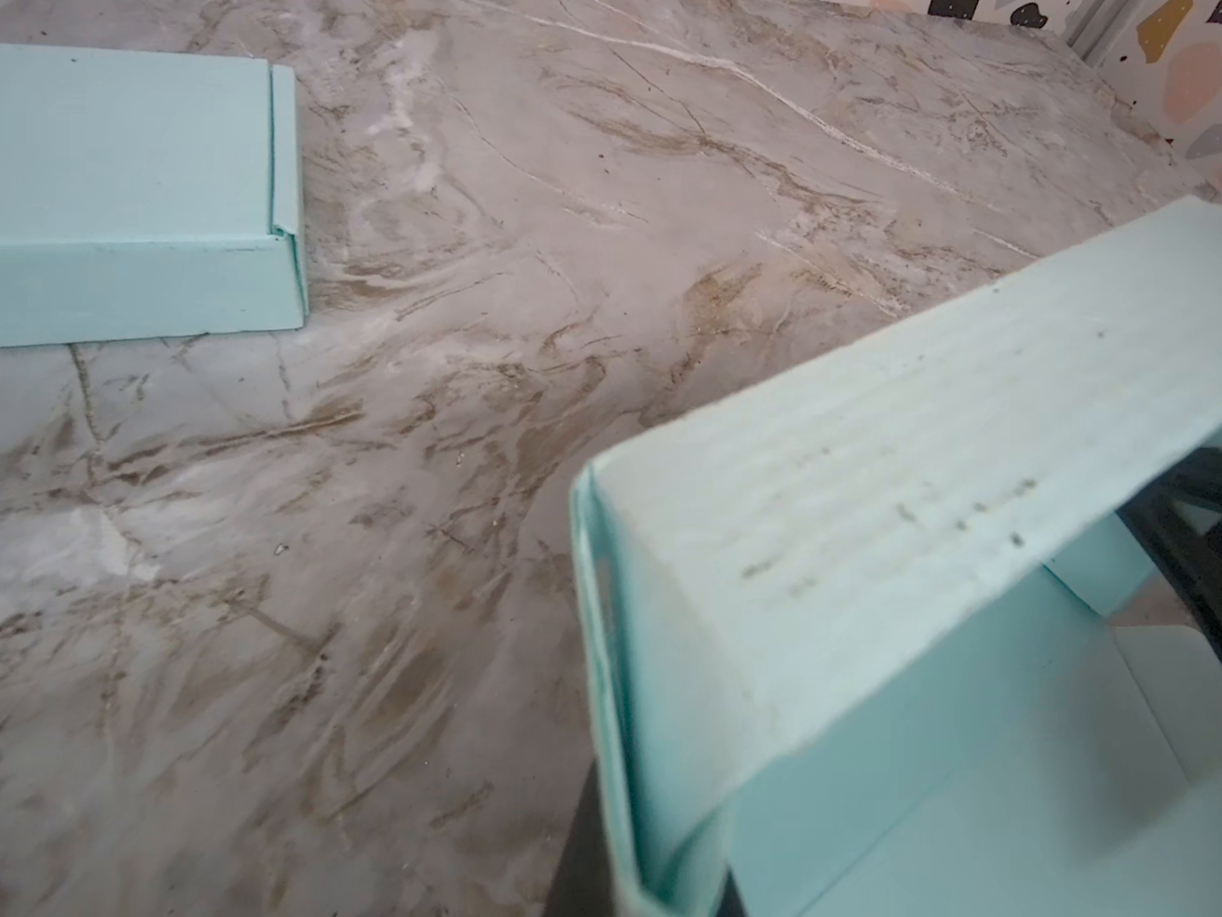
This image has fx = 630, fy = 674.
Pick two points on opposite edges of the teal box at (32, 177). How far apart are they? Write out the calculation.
Physical size ~ 10.9 cm
Edge pixels: (32, 47), (32, 344)
Size in pixels = 344 - 47 = 297 px
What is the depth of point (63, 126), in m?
0.22
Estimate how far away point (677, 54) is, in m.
0.44
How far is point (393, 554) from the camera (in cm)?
21.3
